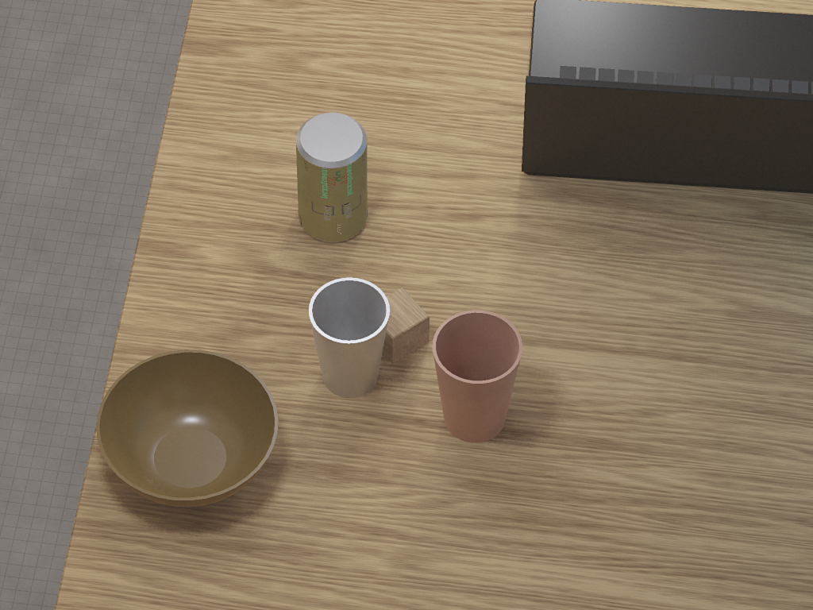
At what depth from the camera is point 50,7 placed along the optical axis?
4178 mm

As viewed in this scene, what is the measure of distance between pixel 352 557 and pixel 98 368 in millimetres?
962

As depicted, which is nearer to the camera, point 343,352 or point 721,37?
point 343,352

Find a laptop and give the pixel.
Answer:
(670, 115)

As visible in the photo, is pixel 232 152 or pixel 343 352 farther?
pixel 232 152

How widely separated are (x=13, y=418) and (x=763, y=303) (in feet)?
3.459

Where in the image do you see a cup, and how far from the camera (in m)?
(349, 334), 3.064 m

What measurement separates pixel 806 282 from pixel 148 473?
649 mm

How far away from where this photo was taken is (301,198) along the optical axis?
3.130 m

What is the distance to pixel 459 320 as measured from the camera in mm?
2979

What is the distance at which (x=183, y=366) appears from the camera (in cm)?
302.4

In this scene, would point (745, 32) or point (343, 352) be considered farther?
point (745, 32)

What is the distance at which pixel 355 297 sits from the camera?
3.025 m

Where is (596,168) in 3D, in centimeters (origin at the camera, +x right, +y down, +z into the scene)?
(18.2, -13.0, 318.4)

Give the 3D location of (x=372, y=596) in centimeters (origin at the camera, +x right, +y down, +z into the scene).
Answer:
(-3.0, 25.7, 293.3)

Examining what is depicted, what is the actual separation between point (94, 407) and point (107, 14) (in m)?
0.595

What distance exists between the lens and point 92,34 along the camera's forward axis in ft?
13.624

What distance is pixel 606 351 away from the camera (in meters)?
3.090

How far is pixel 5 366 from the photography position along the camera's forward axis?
3.855 meters
